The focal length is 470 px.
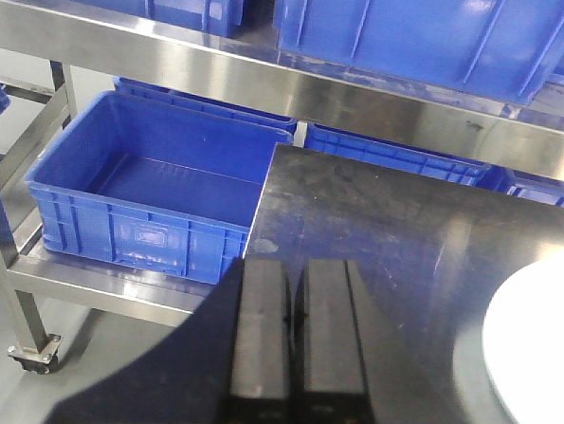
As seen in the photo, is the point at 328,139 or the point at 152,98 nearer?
the point at 328,139

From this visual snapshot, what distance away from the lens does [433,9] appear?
487 millimetres

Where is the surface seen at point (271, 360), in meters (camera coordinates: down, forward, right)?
(0.026, 0.085, -0.002)

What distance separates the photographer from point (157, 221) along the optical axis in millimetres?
794

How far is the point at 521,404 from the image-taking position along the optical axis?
1.188 ft

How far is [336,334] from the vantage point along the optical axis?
9.0cm

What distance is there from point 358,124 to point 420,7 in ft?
0.444

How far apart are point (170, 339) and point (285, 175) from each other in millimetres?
441

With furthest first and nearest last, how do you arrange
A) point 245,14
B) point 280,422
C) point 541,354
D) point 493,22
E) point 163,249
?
point 163,249 → point 245,14 → point 493,22 → point 541,354 → point 280,422

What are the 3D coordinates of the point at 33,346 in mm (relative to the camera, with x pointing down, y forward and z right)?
(295, 1056, -545)

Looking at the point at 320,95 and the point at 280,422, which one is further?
the point at 320,95

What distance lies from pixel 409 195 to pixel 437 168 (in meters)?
0.426

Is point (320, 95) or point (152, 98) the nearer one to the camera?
point (320, 95)

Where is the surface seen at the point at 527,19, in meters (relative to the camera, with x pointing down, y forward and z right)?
(-0.197, 0.480, 0.251)

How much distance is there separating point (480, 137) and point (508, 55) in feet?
0.313

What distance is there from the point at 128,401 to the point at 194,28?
0.515m

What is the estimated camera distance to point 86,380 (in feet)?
3.741

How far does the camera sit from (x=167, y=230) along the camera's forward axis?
81.1 centimetres

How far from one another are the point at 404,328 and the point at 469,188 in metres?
0.235

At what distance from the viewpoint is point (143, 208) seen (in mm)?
777

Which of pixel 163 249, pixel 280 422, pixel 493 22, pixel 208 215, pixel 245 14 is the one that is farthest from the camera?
pixel 208 215

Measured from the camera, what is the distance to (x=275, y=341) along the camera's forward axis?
0.295 ft

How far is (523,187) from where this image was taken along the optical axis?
789mm
